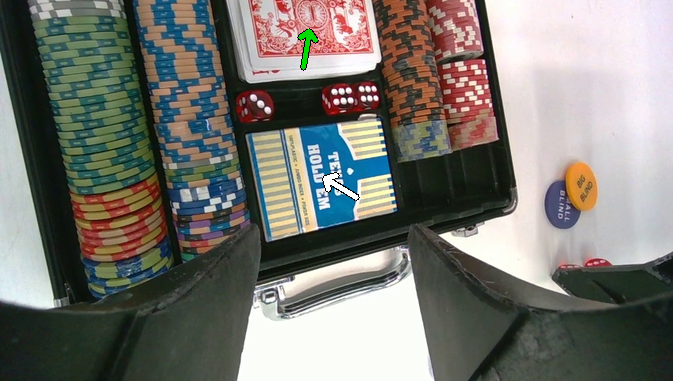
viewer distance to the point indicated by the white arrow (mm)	215
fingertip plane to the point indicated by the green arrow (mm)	131
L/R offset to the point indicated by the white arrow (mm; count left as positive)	6
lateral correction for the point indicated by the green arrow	left
